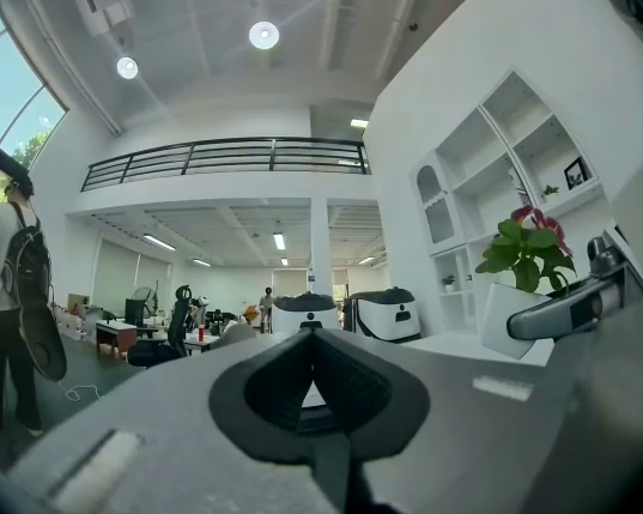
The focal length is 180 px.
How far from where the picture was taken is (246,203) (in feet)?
7.736

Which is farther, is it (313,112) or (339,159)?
(313,112)

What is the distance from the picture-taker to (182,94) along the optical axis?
217.8 cm

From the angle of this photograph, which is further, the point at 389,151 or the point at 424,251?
the point at 389,151

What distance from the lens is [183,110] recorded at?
8.229ft

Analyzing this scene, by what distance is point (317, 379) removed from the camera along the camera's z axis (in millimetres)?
105

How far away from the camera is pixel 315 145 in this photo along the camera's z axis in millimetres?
2741

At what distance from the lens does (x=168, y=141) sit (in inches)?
96.43

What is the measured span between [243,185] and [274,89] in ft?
7.810

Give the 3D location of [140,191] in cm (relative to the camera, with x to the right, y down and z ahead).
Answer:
(-286.9, -100.9, 197.2)

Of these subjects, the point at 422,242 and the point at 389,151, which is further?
the point at 389,151

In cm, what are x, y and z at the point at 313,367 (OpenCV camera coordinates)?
(-0.4, 7.0, 10.7)

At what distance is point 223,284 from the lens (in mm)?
4977

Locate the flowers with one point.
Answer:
(526, 245)

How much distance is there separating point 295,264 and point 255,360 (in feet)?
17.591

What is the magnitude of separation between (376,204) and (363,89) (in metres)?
2.726

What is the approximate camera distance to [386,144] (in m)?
2.015

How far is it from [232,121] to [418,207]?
3.689m
